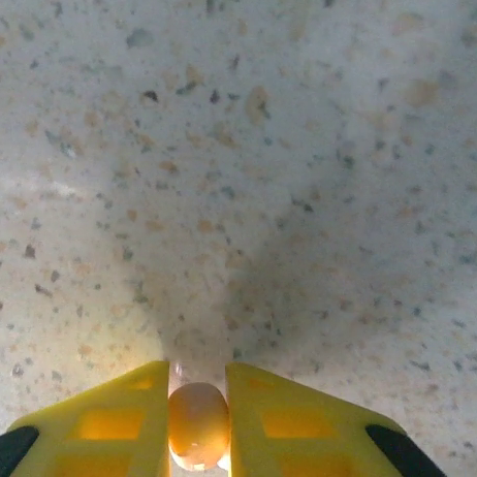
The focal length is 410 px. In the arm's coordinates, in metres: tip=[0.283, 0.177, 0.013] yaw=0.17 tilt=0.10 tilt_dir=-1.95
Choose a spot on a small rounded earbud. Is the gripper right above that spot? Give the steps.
Small rounded earbud: at (198, 423)
Going straight down, the gripper lands at: (199, 383)
Offset right in the image ≈ 0.001 m
Offset up in the image ≈ 0.003 m
Image right, in the arm's axes = (cos(yaw), sin(yaw)) = (cos(0.17), sin(0.17)) = (0.986, 0.169)
Image up, in the arm's axes = (-sin(yaw), cos(yaw)) = (-0.169, 0.986)
Move = offset right * image right + offset up * image up = 0.001 * (0.986, 0.169) + 0.003 * (-0.169, 0.986) = (0.000, 0.003) m
Goal = tip + move = (0.283, 0.177) + (0.000, 0.003) = (0.283, 0.180) m
Distance to move = sqrt(0.000^2 + 0.003^2) = 0.003 m
Lined up (within 0.02 m)? 0.003 < 0.02, so yes
